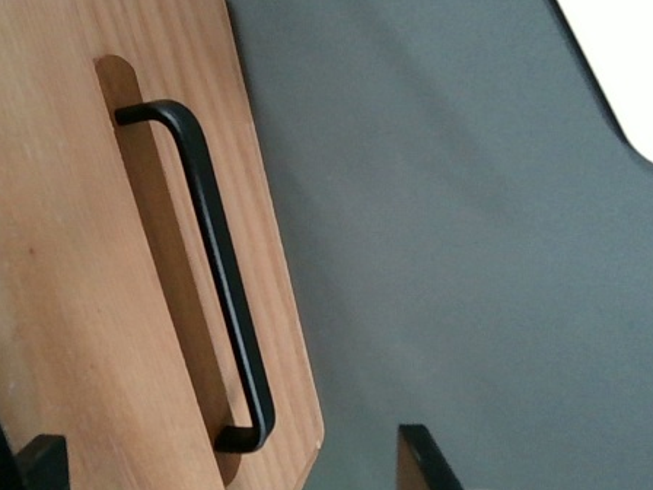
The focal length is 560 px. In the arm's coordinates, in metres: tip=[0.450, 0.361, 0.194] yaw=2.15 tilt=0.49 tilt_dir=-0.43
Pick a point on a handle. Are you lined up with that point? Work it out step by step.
Handle: at (236, 439)
Where the gripper would land: (391, 207)
Offset right in the picture ~ -0.043 m
Offset up in the picture ~ -0.083 m
Picture right, in the arm's axes = (cos(yaw), sin(yaw)) = (cos(2.15), sin(2.15)) = (-0.547, 0.837)
Picture up, in the arm's axes = (-sin(yaw), cos(yaw)) = (-0.837, -0.547)
Move = offset right * picture right + offset up * picture up = -0.043 * (-0.547, 0.837) + (-0.083) * (-0.837, -0.547) = (0.093, 0.009) m
Goal = tip + move = (0.450, 0.361) + (0.093, 0.009) = (0.543, 0.370) m
Length of the move = sqrt(0.093**2 + 0.009**2) = 0.093 m
Lined up (within 0.02 m)? 0.093 >= 0.02, so no
